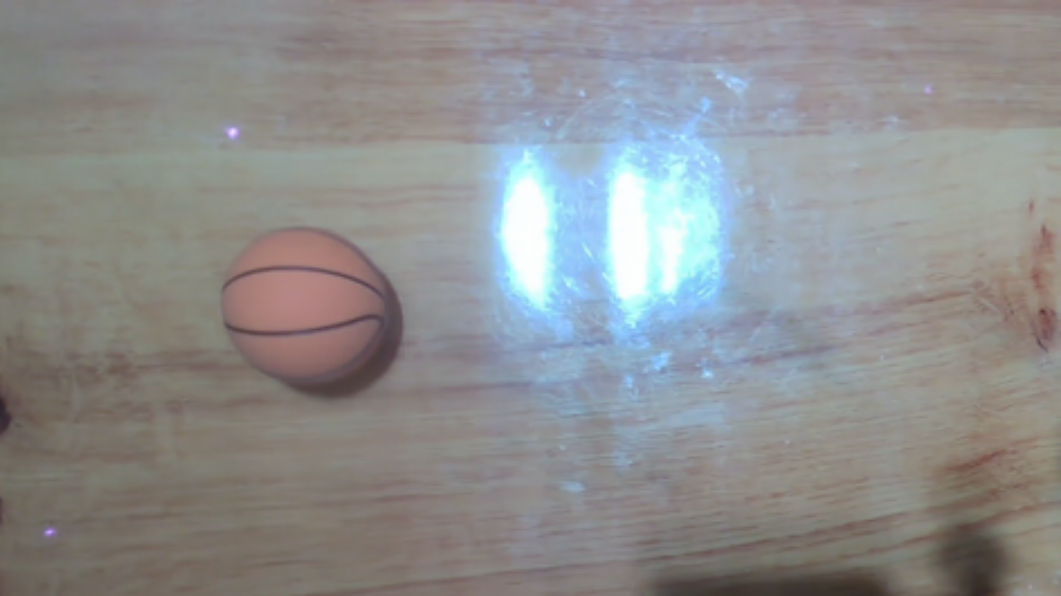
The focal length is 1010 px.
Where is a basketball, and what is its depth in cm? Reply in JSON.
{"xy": [304, 291], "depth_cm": 36.8}
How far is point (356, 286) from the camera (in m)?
0.38
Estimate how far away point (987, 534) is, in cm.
42.9
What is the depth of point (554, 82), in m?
0.42
